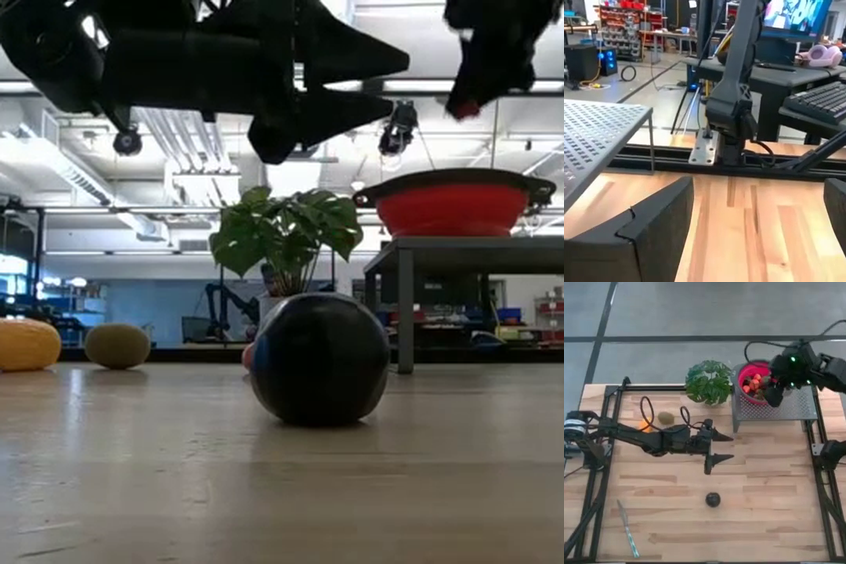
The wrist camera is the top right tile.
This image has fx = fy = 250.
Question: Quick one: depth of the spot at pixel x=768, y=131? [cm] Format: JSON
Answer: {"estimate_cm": 78.7}

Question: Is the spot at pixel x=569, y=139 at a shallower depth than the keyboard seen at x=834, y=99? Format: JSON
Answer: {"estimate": true}

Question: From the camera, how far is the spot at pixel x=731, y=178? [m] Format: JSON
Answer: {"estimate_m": 0.499}

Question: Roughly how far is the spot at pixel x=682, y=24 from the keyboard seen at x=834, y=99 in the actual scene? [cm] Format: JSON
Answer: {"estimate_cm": 451.0}

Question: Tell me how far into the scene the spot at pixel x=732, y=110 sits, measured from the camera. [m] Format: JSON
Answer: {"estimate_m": 0.440}

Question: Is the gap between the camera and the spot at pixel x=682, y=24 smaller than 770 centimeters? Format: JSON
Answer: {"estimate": true}

